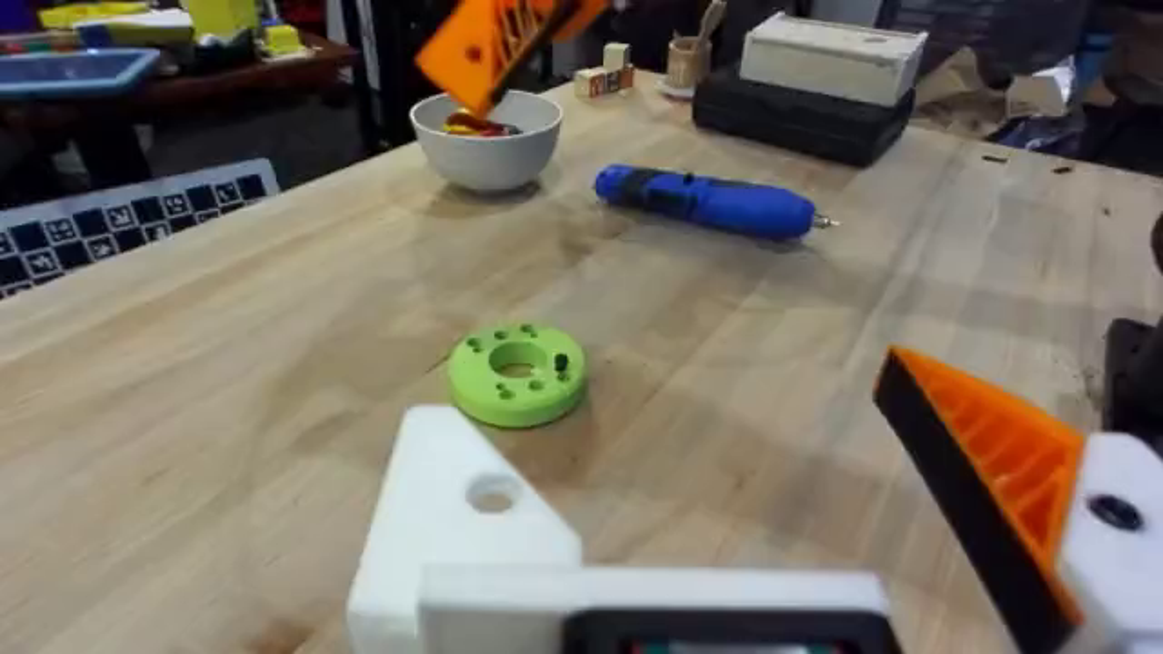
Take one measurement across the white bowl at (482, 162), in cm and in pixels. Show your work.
Physical size ≈ 13.0 cm
Opposite edges: (420, 145), (556, 138)
Size in pixels = √((556 − 420)² + (145 − 138)²) = 136 px
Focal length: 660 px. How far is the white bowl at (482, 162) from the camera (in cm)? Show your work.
Depth = focal length × physical size ÷ size in pixels = 660 × 13.0 ÷ 136 = 63.1 cm
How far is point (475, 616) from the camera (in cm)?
10.2
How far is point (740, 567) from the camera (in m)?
0.332
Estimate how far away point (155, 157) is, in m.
2.990
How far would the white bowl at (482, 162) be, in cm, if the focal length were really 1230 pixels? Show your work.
Depth = focal length × physical size ÷ size in pixels = 1230 × 13.0 ÷ 136 = 117.6 cm
